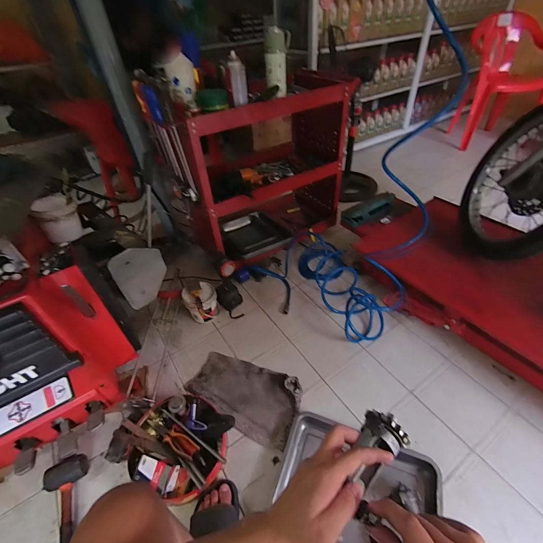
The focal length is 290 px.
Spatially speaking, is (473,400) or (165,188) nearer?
(473,400)

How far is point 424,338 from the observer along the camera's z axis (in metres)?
1.067

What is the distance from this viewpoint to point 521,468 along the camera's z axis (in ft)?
2.483

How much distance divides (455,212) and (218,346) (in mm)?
1155

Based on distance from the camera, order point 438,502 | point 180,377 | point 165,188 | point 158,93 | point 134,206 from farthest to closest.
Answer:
point 134,206
point 165,188
point 180,377
point 158,93
point 438,502

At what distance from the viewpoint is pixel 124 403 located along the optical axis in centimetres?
87.2

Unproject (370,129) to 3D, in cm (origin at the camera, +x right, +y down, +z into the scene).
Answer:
(77.2, -110.7, 224.9)

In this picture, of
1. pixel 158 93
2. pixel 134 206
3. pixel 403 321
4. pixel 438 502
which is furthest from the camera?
pixel 134 206

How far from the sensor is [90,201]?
119.6cm

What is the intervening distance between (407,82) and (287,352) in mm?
2304

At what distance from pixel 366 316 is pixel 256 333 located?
432mm

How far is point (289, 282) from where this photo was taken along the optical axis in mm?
1281

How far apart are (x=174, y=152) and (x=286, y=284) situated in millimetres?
677

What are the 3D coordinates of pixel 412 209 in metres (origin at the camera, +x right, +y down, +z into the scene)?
(0.623, -0.274, 1.275)

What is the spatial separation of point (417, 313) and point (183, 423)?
843 millimetres

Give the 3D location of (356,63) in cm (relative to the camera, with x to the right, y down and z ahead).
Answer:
(43.1, -106.2, 146.9)

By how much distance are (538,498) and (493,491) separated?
0.102 metres

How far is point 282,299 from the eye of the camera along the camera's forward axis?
121.9 centimetres

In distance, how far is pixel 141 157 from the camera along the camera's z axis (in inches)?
47.29

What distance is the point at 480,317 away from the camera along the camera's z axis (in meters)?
0.985

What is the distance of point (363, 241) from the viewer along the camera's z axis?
120.9cm

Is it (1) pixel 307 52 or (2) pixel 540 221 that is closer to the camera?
(2) pixel 540 221

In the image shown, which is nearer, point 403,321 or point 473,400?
point 473,400
